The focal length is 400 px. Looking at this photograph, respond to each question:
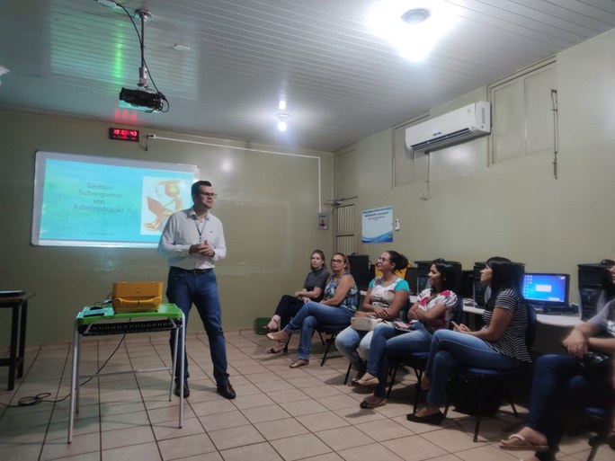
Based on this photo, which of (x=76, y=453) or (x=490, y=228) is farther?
(x=490, y=228)

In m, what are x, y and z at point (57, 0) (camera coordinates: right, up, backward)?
(-1.62, 1.49, -2.57)

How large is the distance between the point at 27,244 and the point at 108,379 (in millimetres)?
2178

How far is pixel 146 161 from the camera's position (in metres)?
5.06

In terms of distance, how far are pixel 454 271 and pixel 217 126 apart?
11.4 feet

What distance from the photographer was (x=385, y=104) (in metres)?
4.25

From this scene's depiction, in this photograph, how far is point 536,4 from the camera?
253 centimetres

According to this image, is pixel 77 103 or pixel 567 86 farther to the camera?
pixel 77 103

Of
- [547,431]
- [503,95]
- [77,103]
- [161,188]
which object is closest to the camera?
[547,431]

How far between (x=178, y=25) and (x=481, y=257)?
3.17 m

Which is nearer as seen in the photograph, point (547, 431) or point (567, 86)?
point (547, 431)

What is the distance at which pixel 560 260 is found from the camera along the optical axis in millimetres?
3023

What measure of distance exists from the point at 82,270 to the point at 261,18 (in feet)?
11.9

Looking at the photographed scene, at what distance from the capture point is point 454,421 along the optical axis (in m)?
2.55

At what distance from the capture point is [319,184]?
20.1ft

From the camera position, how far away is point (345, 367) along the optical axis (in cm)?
376

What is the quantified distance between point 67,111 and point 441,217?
14.2 feet

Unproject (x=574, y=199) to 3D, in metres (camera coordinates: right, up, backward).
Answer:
(1.99, 0.23, -2.94)

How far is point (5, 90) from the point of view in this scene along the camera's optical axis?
12.9 feet

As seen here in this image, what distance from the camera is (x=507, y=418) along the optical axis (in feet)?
8.54

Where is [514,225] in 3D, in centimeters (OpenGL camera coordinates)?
(177, 5, -338)

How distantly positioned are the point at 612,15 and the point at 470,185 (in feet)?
5.30

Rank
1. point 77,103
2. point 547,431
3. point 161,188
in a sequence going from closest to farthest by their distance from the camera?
point 547,431 → point 77,103 → point 161,188
